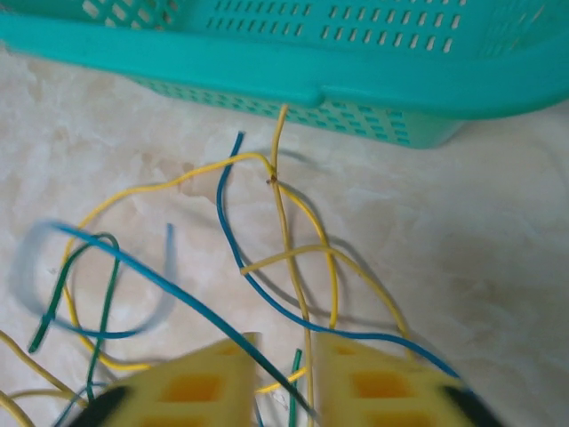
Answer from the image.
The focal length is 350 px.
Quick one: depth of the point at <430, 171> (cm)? 17.6 centimetres.
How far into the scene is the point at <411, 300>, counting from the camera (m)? About 0.163 metres from the camera.
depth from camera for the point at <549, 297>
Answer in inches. Approximately 5.7 inches.
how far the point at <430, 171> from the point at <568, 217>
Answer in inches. Roughly 2.4 inches in a straight line.
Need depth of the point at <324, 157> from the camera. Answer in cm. 19.6 centimetres, roughly.
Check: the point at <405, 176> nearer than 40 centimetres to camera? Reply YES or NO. YES
